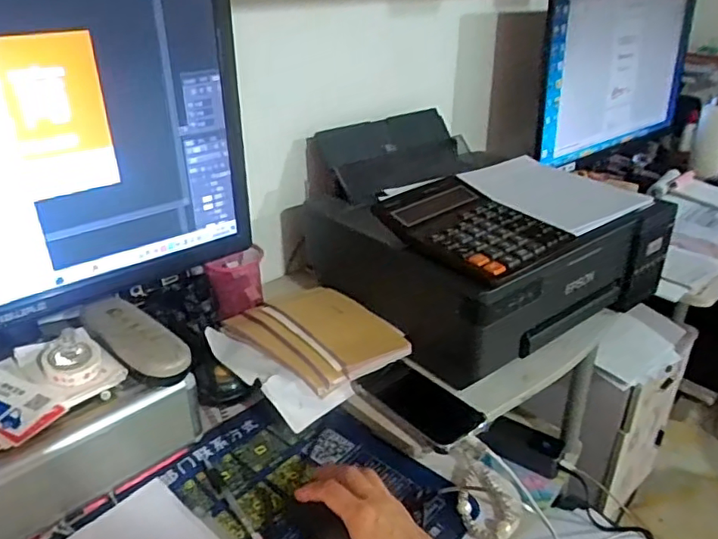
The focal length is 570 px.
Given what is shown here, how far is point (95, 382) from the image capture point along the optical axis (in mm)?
580

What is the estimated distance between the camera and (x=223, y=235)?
2.185ft

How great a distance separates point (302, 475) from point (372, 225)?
0.307m

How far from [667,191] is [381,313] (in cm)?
99.1

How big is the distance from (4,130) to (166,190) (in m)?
0.160

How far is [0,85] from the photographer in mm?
470

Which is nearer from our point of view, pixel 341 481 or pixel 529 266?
pixel 341 481

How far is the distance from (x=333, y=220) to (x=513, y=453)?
0.552 m

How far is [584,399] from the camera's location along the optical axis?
100.3cm

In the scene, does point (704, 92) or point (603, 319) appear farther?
point (704, 92)

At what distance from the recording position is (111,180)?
1.816 ft

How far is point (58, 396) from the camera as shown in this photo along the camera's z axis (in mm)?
558

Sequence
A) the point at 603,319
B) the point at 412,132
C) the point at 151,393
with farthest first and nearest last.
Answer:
the point at 412,132 → the point at 603,319 → the point at 151,393

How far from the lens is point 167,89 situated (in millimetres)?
562

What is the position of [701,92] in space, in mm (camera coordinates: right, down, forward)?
(1123, -579, 1872)

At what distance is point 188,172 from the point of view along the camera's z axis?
609mm

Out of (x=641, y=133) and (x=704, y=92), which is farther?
(x=704, y=92)

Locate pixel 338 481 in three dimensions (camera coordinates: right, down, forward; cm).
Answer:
(-1.9, 19.6, 52.8)

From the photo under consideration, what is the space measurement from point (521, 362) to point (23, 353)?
1.831 feet

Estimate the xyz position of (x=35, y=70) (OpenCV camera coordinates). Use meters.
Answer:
(-0.273, -0.169, 0.484)

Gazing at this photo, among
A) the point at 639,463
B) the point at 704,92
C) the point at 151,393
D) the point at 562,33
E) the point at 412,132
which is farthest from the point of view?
the point at 704,92

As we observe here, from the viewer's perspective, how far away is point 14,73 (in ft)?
1.556

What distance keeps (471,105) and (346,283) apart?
57.0cm
